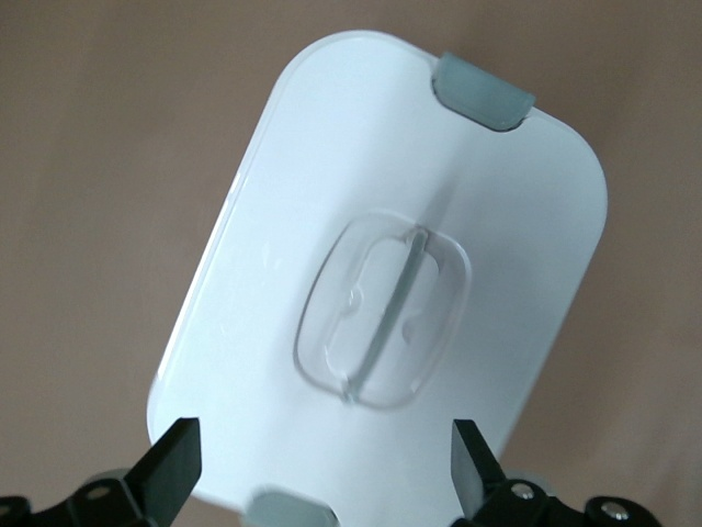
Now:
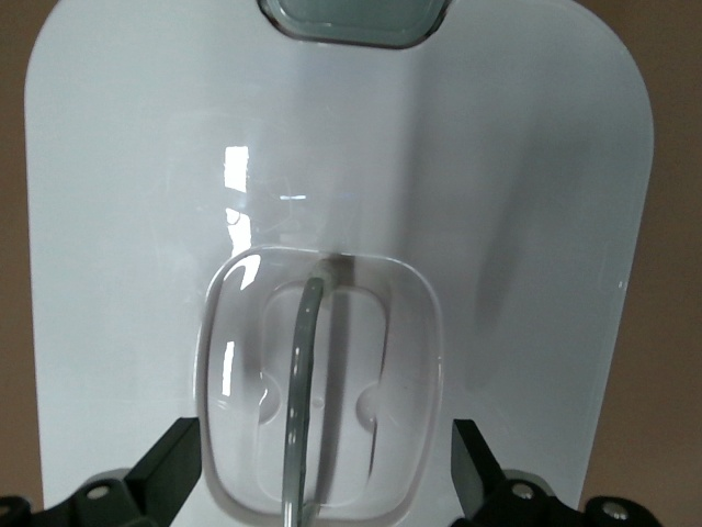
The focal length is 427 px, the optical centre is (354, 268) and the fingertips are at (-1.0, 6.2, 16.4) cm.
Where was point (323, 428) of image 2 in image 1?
[378, 331]
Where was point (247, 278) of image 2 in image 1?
[366, 225]
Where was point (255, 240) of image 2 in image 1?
[379, 205]
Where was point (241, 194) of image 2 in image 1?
[382, 178]
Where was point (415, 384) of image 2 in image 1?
[439, 323]
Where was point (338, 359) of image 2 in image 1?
[402, 291]
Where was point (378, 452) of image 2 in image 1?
[405, 359]
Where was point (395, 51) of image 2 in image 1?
[492, 131]
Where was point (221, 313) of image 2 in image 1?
[342, 240]
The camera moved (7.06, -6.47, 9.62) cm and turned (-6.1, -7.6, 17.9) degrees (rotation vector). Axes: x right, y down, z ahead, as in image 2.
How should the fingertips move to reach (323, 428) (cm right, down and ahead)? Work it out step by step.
Match in image 1: (378, 331)
Lens distortion: small
Without the rotation = (378, 331) rotated by (6.1, 7.6, -17.9) degrees = (446, 267)
Parallax in y = 267 - 428 = -161 px
Pixels from centre = 267 - 268 = -1 px
Depth = (focal length × move down - pixels from centre × move ahead) / parallax = (427 × (-6.47) - (-1) × 9.62) / (-161) = (-2762.69 - (-9.62)) / (-161) = -2753.07 / (-161) = 17.1 cm
Right of the camera = (x - centre x) × depth / focal length = (323 - 354) × 17.1 / 427 = -1.2 cm
Down from the camera = (y - centre y) × depth / focal length = (428 - 268) × 17.1 / 427 = 6.4 cm
From the fingertips = (right, down, depth) - fingertips = (-1.2, 6.4, 17.1) - (-1.0, 6.2, 16.4) = (-0.2, 0.2, 0.7) cm
Would the fingertips close on that exact spot? maybe
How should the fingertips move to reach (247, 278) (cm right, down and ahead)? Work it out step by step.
Match in image 1: (366, 225)
Lens distortion: small
Without the rotation = (366, 225) rotated by (6.1, 7.6, -17.9) degrees = (402, 168)
Parallax in x = 402 - 247 = 155 px
Pixels from centre = 402 - 354 = 48 px
Depth = (focal length × move right - pixels from centre × move ahead) / parallax = (427 × 7.06 - 48 × 9.62) / 155 = (3014.62 - 461.76) / 155 = 2552.86 / 155 = 16.5 cm
Right of the camera = (x - centre x) × depth / focal length = (247 - 354) × 16.5 / 427 = -4.1 cm
Down from the camera = (y - centre y) × depth / focal length = (278 - 268) × 16.5 / 427 = 0.4 cm
From the fingertips = (right, down, depth) - fingertips = (-4.1, 0.4, 16.5) - (-1.0, 6.2, 16.4) = (-3.1, -5.8, 0.1) cm
Would the fingertips close on that exact spot? no
